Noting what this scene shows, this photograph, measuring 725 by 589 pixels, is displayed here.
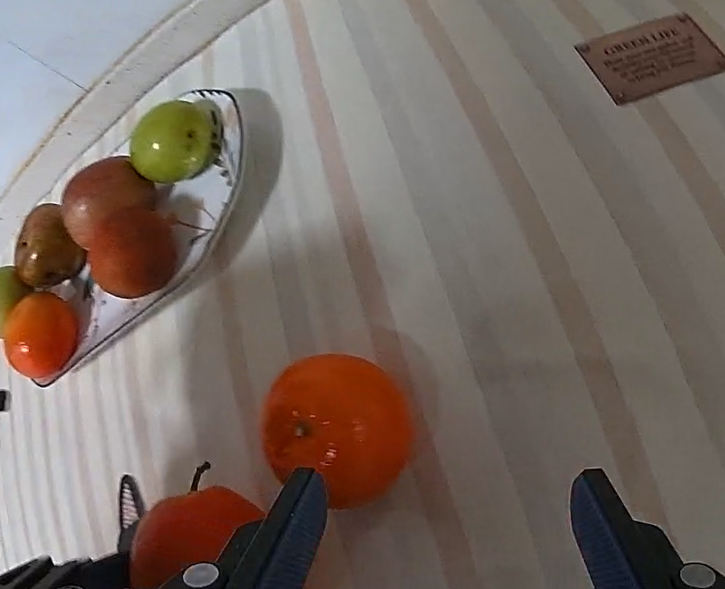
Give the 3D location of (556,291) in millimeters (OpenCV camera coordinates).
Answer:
(82, -2, 199)

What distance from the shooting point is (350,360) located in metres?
0.200

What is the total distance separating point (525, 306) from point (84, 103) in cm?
43.3

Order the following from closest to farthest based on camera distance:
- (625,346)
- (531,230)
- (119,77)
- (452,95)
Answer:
1. (625,346)
2. (531,230)
3. (452,95)
4. (119,77)

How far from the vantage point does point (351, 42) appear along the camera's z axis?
11.83 inches

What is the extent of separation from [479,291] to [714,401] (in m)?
0.112

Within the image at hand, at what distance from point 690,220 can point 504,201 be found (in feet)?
0.283

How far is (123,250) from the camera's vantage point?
0.263m

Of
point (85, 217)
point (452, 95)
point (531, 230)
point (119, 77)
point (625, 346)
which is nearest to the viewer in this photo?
point (625, 346)

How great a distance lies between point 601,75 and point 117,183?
28.9cm

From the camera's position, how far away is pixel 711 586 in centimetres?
5.4

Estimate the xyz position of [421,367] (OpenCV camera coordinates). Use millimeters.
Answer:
(26, 32, 217)

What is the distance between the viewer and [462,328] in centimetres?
21.3

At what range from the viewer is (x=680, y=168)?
0.613ft

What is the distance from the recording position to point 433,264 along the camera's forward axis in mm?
228

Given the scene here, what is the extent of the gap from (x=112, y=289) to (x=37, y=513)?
0.254 metres

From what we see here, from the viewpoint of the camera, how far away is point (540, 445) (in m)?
0.184

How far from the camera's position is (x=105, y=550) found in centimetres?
29.0

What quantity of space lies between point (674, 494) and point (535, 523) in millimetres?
58

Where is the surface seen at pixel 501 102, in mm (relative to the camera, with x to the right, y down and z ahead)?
(68, -102, 237)

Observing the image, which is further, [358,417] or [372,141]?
[372,141]

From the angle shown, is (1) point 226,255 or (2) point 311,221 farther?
(1) point 226,255

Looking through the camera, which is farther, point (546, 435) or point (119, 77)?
point (119, 77)
